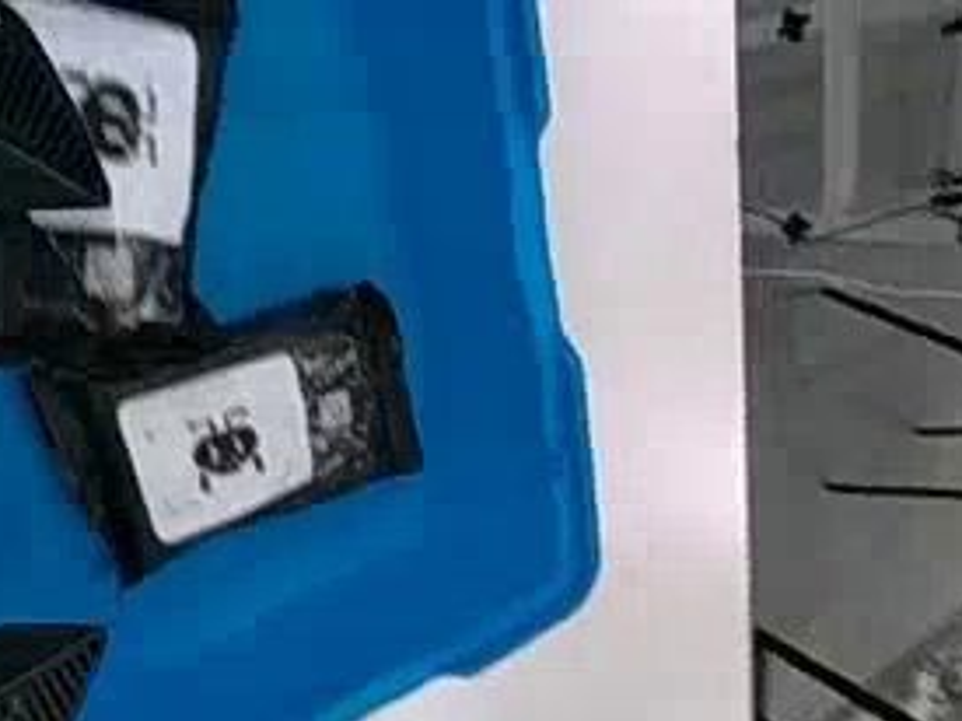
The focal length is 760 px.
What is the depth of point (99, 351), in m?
0.244
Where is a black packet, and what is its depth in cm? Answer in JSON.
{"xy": [208, 435], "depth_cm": 27.6}
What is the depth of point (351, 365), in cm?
30.0
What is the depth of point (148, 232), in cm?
24.2
